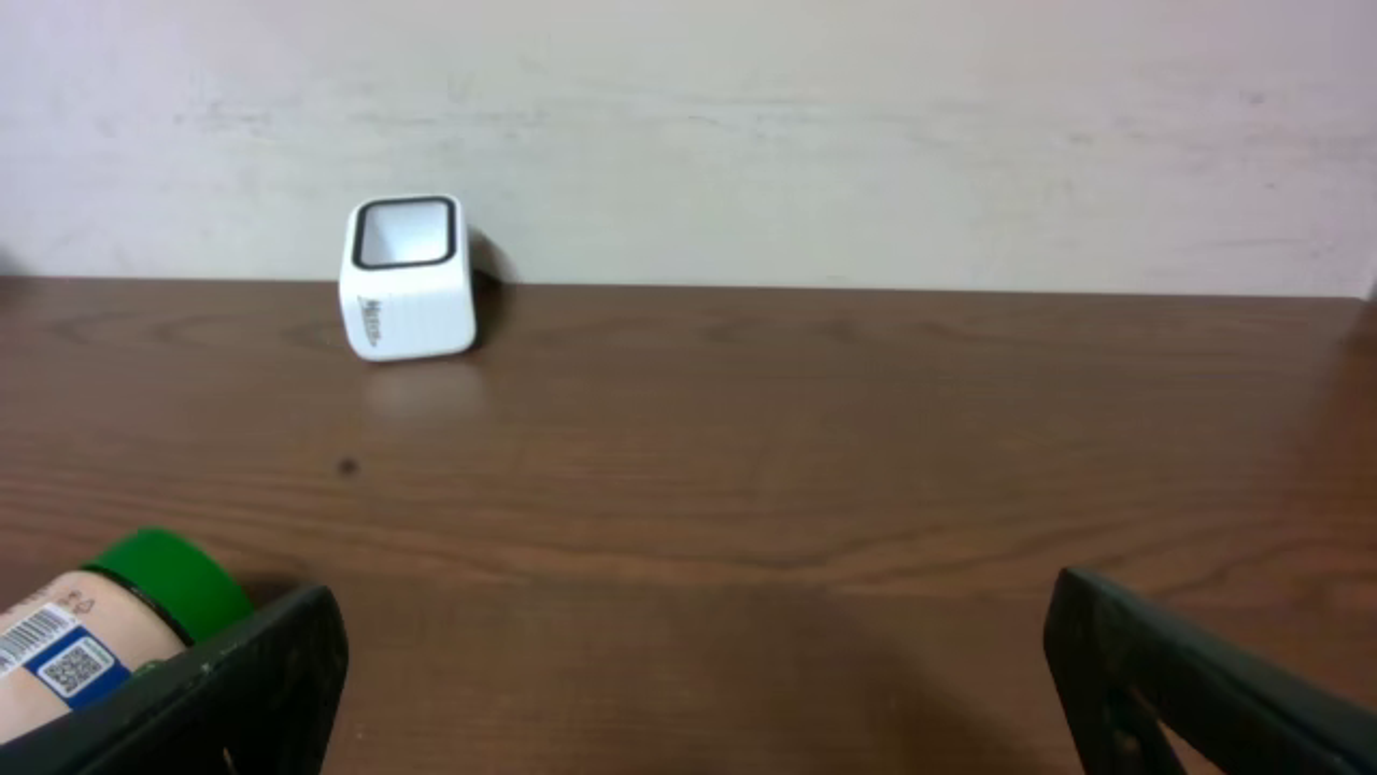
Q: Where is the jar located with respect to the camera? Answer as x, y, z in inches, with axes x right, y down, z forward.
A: -7.3, 2.9, 8.8
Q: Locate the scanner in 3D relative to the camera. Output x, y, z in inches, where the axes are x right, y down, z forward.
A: -7.3, -2.9, 18.5
